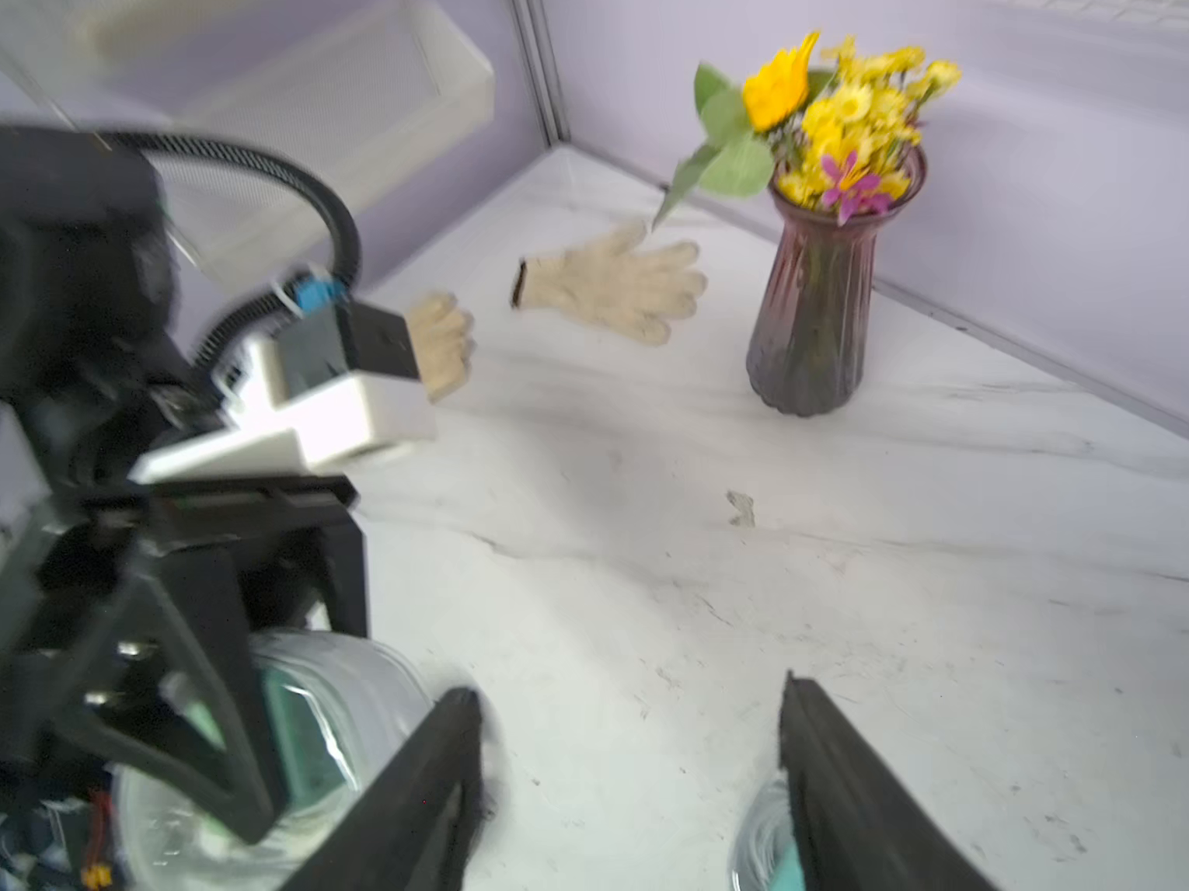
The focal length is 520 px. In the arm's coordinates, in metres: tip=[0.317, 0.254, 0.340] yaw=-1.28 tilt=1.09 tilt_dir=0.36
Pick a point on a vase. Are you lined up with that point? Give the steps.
Vase: pixel (807, 349)
Where the gripper would land if lowered vertically: (688, 792)
Gap right in the picture ≈ 0.116 m
Gap up in the picture ≈ 0.279 m
Picture right, in the arm's axes = (cos(yaw), sin(yaw)) = (cos(-1.28), sin(-1.28)) = (0.287, -0.958)
Picture up, in the arm's axes = (-sin(yaw), cos(yaw)) = (0.958, 0.287)
Move = gap right × picture right + gap up × picture up = 0.116 × (0.287, -0.958) + 0.279 × (0.958, 0.287) = (0.301, -0.031) m
Goal = tip + move = (0.317, 0.254) + (0.301, -0.031) = (0.618, 0.223) m
Distance to move = √(0.301² + (-0.031)²) = 0.303 m
Lined up (within 0.02 m)? 0.303 ≥ 0.02, so no
